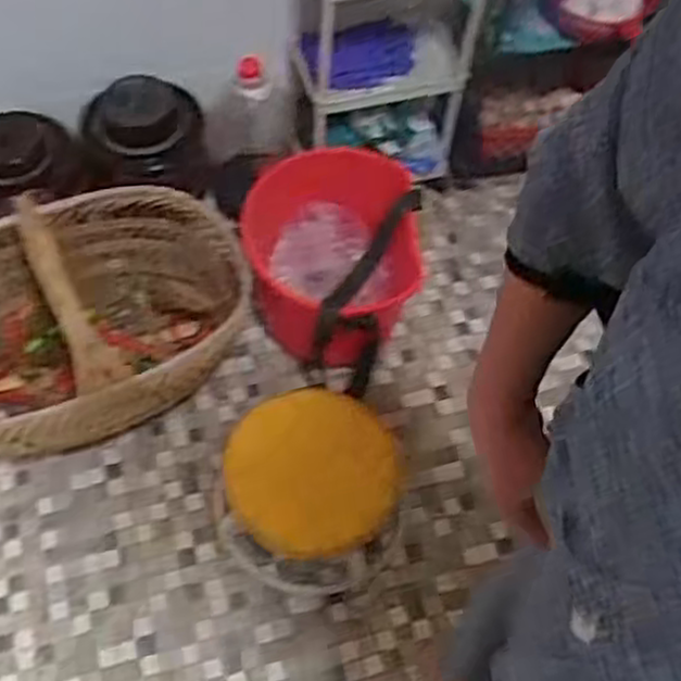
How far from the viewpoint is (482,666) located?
1.25 meters

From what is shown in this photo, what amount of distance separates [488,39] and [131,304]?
2.385 feet

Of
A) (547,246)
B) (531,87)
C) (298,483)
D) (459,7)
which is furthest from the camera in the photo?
(531,87)

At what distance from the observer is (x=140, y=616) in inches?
49.82

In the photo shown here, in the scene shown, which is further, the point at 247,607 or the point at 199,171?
the point at 199,171

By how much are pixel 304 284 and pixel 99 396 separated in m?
0.43

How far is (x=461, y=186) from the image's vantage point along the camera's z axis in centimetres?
157.5

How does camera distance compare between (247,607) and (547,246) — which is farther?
(247,607)

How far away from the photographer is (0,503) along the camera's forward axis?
4.343 ft

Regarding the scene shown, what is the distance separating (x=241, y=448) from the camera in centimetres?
119.9

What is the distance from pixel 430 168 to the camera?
1.55 metres

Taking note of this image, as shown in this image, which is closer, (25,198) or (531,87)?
(25,198)

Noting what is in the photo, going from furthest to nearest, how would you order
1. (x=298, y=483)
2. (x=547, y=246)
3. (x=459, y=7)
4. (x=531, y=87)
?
(x=531, y=87)
(x=459, y=7)
(x=298, y=483)
(x=547, y=246)

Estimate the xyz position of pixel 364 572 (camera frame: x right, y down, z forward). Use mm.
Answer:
(36, 355, 1298)

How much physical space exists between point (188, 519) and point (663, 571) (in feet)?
3.58

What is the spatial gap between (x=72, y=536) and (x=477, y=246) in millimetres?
879

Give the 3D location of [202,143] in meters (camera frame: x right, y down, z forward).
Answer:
(-0.241, -0.342, 1.490)

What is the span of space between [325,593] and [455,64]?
85.6cm

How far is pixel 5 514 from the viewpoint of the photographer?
131.8 cm

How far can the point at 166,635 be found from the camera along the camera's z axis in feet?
4.12

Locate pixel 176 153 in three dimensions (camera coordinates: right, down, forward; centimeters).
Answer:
(-28.4, -32.3, 147.7)

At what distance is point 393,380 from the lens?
1.47 m

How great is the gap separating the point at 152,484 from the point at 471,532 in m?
0.52
